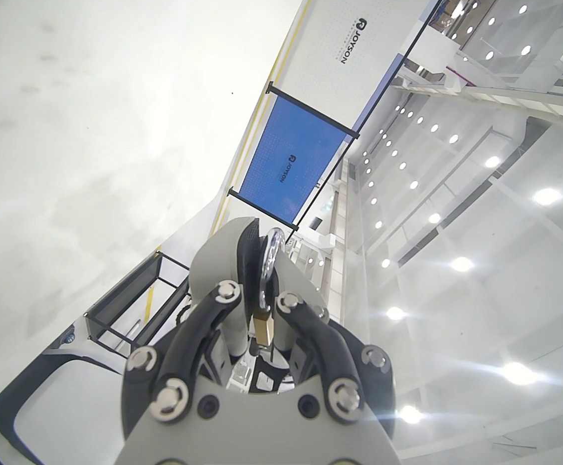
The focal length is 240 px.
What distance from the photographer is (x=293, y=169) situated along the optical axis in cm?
292.6

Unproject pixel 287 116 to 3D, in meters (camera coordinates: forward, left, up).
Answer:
(2.692, -0.065, 1.292)

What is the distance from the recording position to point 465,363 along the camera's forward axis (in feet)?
10.61

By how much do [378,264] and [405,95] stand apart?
189.52 inches

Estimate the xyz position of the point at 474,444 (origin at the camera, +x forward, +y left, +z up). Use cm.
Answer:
(283.2, -252.6, -273.4)

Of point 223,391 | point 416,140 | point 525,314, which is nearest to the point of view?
point 223,391

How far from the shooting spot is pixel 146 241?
37.4cm

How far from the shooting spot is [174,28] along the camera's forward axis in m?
0.18

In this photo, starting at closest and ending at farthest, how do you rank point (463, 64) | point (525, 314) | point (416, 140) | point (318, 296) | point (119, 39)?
point (318, 296)
point (119, 39)
point (525, 314)
point (463, 64)
point (416, 140)

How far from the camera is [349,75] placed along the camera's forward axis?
236.8cm

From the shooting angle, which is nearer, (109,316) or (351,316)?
(109,316)

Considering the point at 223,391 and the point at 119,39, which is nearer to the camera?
the point at 223,391

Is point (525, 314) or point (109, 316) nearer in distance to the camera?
point (109, 316)

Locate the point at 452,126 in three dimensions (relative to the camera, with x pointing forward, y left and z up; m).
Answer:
(5.332, -3.719, 2.310)

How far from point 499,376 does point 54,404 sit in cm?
444.2

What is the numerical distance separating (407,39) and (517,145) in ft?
10.41

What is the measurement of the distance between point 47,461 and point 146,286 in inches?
83.41

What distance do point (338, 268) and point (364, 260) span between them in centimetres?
69.5

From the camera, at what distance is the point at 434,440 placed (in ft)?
10.56

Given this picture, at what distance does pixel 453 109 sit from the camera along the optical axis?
5.49 m

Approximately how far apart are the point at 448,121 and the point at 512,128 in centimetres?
165.7

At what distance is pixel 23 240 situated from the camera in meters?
0.15

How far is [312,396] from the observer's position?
0.198ft
